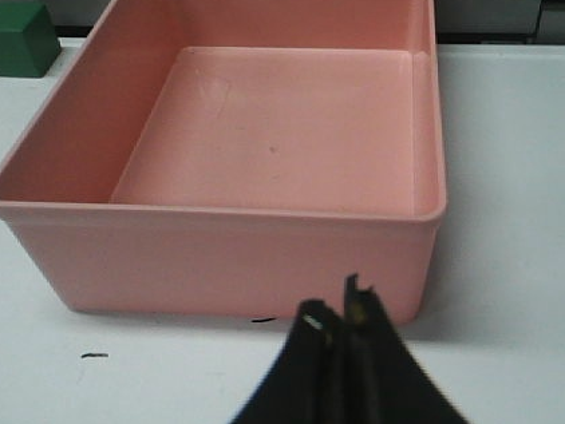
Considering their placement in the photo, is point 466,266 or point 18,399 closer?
point 18,399

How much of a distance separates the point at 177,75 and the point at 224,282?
0.279 m

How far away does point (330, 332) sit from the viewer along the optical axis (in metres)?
0.099

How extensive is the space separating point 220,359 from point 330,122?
0.226 m

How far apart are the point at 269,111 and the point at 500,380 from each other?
11.36 inches

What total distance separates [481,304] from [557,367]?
0.056 m

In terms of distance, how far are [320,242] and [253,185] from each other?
6.25 inches

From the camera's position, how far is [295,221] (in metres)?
0.333

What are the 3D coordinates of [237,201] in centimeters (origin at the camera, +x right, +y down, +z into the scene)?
(-3.3, -0.8, 48.4)

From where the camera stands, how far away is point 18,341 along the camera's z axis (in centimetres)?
42.0

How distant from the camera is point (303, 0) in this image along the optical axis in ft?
1.907

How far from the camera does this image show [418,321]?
1.319 feet

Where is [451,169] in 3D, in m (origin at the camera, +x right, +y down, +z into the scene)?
(0.129, -0.032, 0.494)

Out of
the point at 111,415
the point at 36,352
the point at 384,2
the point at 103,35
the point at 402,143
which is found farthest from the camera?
the point at 384,2

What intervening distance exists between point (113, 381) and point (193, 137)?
215mm

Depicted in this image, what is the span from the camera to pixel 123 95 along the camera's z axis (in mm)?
512

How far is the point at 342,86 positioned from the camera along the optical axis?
1.878 feet

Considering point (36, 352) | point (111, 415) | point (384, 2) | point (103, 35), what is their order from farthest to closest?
point (384, 2) → point (103, 35) → point (36, 352) → point (111, 415)

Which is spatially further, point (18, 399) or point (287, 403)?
point (18, 399)

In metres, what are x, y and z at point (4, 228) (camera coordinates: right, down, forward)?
(-0.196, 0.011, 0.487)

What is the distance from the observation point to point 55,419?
0.382 m

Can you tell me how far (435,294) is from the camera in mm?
414

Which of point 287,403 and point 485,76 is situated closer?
point 287,403
